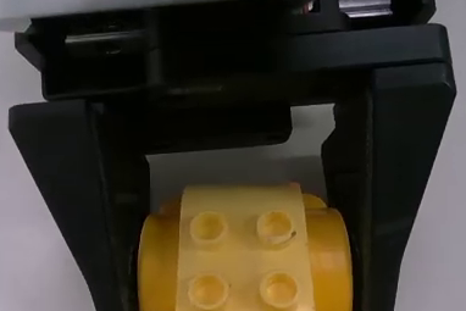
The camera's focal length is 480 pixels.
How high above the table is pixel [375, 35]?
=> 0.075 m
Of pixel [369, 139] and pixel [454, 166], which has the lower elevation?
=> Pixel [454, 166]
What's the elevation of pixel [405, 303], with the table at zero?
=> 0.000 m
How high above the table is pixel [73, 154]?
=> 0.060 m
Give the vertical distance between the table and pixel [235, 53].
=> 0.072 m
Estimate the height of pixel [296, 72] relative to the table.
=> 0.070 m
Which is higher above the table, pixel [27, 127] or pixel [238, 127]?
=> Pixel [27, 127]
